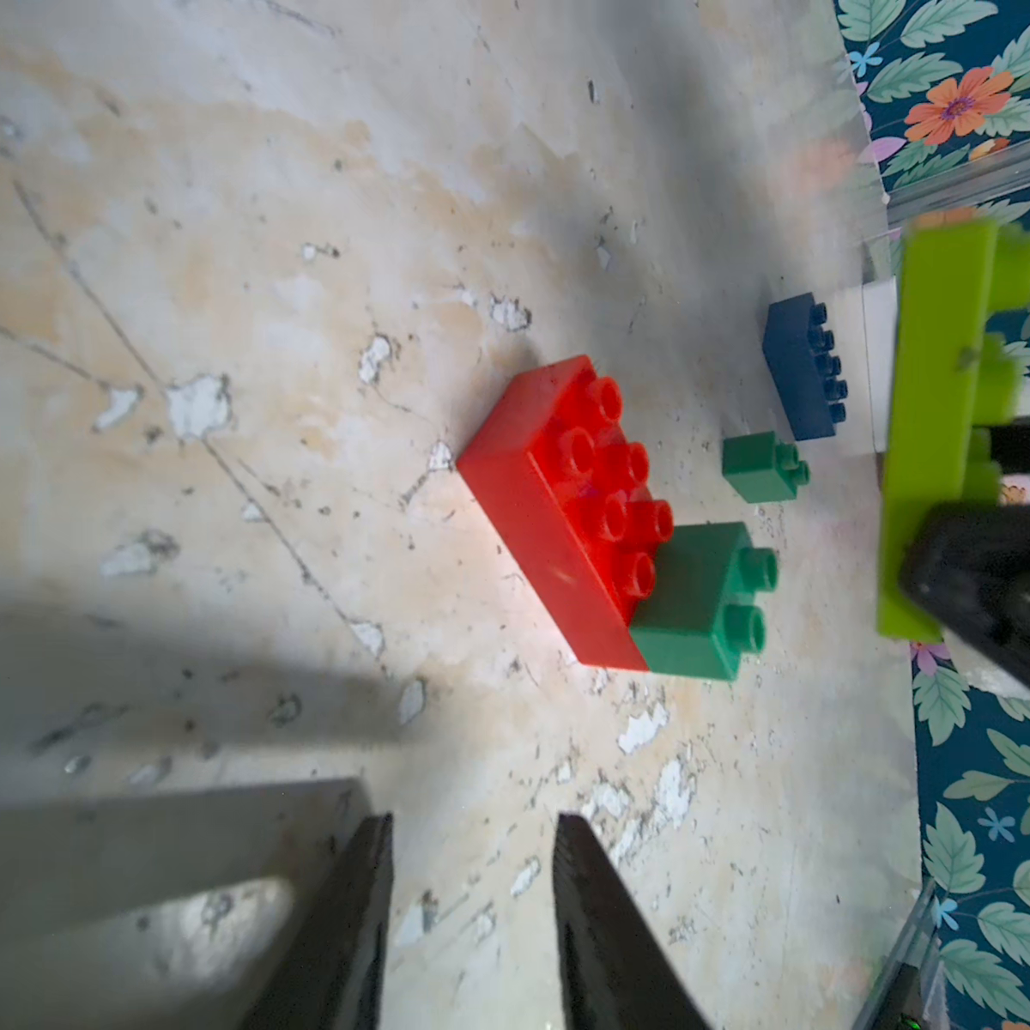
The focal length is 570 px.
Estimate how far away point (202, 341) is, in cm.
8.3
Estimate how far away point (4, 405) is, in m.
0.07
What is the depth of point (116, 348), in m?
0.07
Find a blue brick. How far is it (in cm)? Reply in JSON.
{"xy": [795, 369], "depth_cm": 27.9}
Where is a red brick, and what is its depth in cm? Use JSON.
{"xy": [555, 508], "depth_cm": 11.1}
